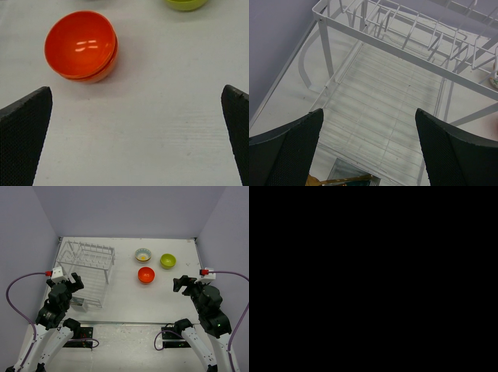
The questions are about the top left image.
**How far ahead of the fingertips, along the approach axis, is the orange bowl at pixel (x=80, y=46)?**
About 0.235 metres

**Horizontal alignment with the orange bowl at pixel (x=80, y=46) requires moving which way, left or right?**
Left

